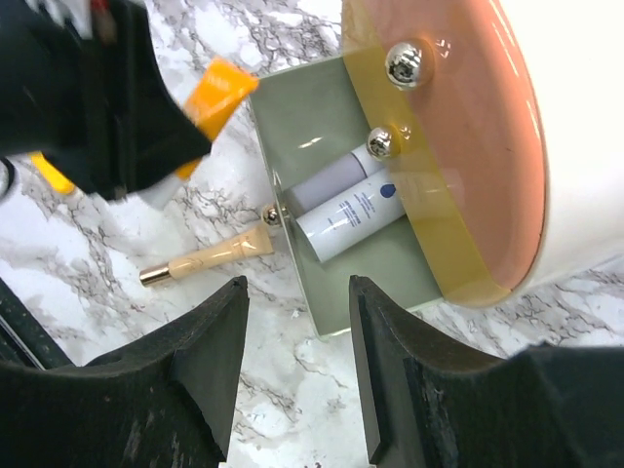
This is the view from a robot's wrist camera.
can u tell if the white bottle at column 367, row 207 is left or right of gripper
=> Easy: right.
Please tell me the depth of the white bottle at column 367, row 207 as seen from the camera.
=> It's roughly 310 mm from the lens.
